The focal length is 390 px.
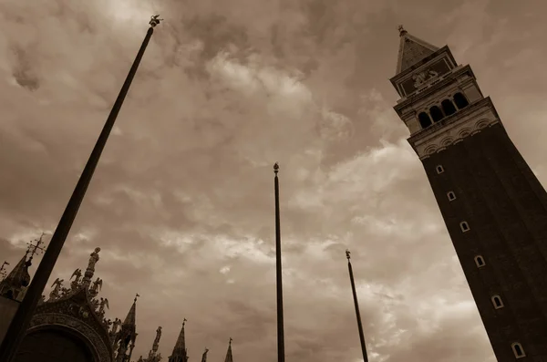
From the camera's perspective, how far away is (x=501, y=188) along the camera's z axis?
40125 mm

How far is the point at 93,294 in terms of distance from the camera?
104 feet

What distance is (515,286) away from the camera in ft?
113

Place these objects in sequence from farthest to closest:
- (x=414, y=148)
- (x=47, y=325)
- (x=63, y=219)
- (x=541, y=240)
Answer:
1. (x=414, y=148)
2. (x=541, y=240)
3. (x=47, y=325)
4. (x=63, y=219)

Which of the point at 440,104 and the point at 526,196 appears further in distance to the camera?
the point at 440,104

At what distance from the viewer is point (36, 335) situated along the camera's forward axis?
28109 millimetres

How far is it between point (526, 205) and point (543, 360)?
1405 centimetres

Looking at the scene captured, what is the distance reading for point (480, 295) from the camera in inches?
1421

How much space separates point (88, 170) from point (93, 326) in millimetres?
24984

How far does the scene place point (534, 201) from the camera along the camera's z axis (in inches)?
1464

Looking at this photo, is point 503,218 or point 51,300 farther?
point 503,218

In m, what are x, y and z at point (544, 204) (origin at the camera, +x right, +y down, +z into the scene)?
(25.52, 2.23, 36.41)

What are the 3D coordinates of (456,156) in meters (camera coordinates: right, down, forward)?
(21.70, -2.92, 45.94)

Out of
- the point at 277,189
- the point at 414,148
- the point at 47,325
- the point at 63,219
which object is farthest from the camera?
the point at 414,148

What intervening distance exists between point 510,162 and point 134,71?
4062cm

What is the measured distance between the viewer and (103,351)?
3031cm

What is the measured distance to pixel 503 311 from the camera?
34.2 meters

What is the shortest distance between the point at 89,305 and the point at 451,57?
185ft

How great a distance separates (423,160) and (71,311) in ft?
136

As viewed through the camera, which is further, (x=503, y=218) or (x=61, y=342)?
(x=503, y=218)

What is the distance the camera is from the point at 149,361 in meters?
33.9

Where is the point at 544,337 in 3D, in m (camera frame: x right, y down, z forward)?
(21.87, 12.65, 31.20)

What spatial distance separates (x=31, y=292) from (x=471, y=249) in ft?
131
